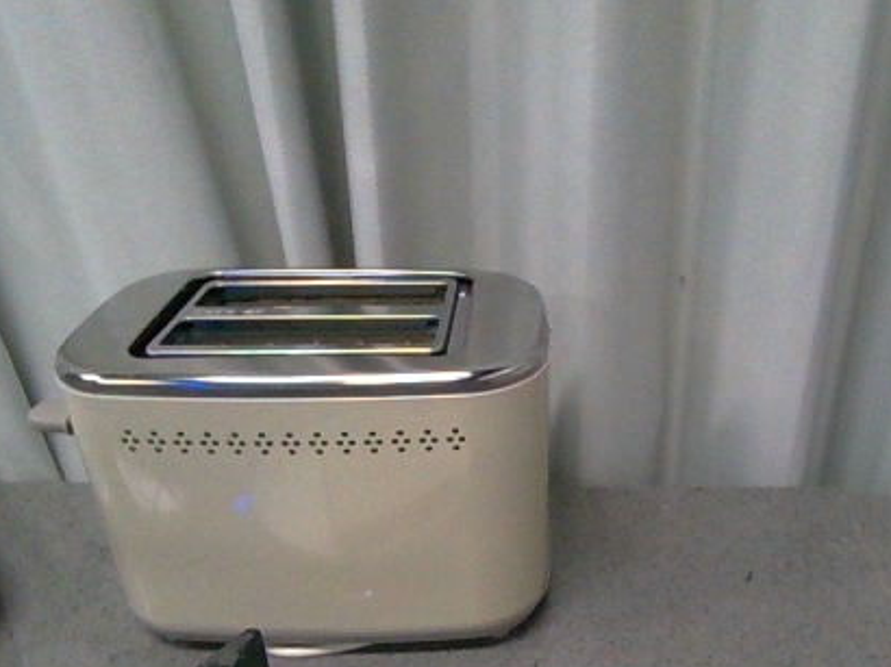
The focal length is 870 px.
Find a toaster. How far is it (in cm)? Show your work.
Position in the image: (314, 444)
Endpoints: (86, 462), (547, 457)
Apparent size = √((547 - 86)² + (462 - 457)²) = 461 px
True size ≈ 23.4 cm
Distance = focal length × true size / apparent size = 870 × 23.4 / 461 = 44.2 cm
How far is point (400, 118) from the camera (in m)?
0.555
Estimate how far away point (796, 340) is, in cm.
60.0
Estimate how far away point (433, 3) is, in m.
0.531
